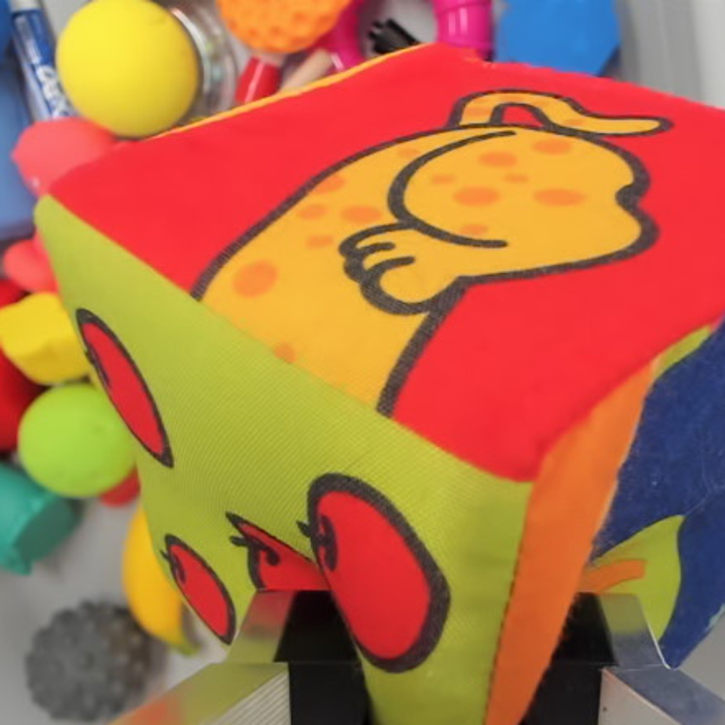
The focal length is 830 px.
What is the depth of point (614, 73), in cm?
42.1
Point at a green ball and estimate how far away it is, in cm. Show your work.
Position in the image: (74, 443)
Opposite edges: (42, 394), (103, 492)
Size in the image = √((103 - 42)² + (492 - 394)²) = 115 px
True size ≈ 6.0 cm
Distance from the camera = focal length · true size / size in the image = 830 · 6.0 / 115 = 43.3 cm
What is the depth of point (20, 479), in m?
0.460
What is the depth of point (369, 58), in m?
0.431
